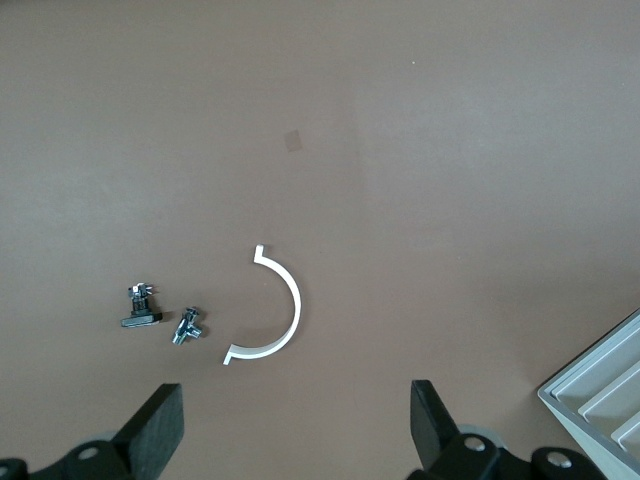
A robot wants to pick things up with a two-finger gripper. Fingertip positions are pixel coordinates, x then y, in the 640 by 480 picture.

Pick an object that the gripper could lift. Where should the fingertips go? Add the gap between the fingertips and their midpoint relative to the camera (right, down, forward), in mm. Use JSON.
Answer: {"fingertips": [[119, 320], [156, 298]], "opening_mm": 70, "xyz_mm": [-290, 102, 603]}

